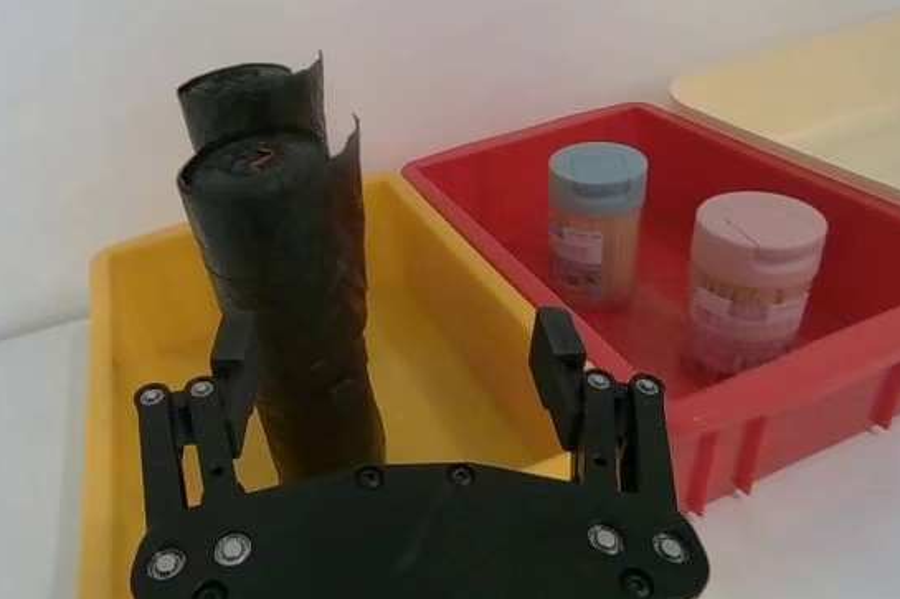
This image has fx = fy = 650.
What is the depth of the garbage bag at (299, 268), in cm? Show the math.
True size ≈ 5.1 cm
Edge pixels: (209, 276), (366, 263)
Size in the image = √((366 − 209)² + (276 − 263)²) = 158 px
Depth = focal length × true size ÷ size in the image = 650 × 5.1 ÷ 158 = 21.0 cm
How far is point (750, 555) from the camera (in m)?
0.240
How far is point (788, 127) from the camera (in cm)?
50.5
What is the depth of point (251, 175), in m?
0.185
